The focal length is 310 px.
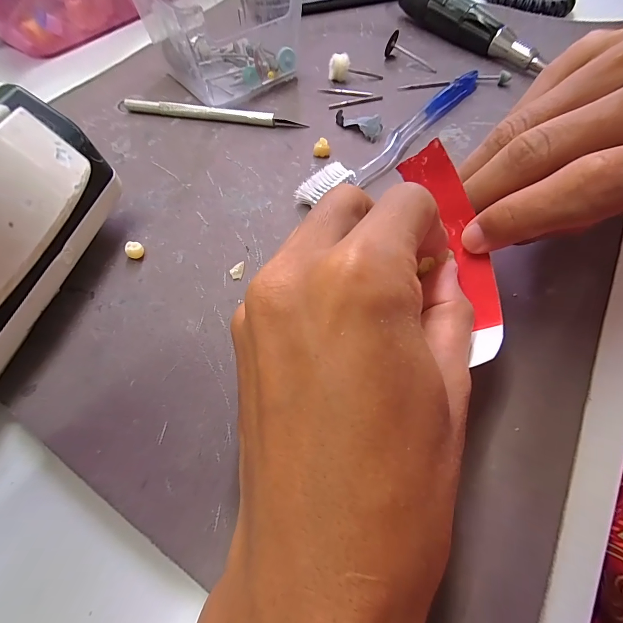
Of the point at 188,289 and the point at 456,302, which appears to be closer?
the point at 456,302

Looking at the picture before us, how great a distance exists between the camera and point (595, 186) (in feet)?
0.302

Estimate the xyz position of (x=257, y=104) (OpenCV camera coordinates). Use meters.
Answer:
(-0.042, -0.162, 0.242)

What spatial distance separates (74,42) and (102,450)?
0.376 metres

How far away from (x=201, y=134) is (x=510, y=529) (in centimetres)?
28.3

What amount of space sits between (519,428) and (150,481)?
15.2cm

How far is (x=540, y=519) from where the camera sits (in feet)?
0.376

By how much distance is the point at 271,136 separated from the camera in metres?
0.224

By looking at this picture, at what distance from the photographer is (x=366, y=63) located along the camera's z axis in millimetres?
264

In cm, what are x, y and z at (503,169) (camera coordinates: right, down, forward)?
(7.2, -5.3, 11.6)

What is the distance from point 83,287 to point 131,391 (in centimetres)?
6.9

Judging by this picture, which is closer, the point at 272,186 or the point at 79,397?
the point at 79,397

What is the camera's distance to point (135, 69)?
0.267m

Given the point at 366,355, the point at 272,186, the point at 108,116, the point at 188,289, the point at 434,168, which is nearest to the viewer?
the point at 366,355

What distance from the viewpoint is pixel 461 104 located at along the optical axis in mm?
240

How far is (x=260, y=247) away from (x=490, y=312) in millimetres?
119

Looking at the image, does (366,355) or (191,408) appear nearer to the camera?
(366,355)

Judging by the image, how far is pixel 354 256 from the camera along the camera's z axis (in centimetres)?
7.2

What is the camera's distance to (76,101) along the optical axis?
0.246 m

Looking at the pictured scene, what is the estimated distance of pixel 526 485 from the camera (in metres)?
0.119

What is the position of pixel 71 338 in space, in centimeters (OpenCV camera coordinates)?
(-11.8, 1.3, 15.2)

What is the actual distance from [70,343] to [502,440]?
20.1cm

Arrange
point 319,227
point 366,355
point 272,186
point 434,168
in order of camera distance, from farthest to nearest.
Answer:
point 272,186 → point 434,168 → point 319,227 → point 366,355
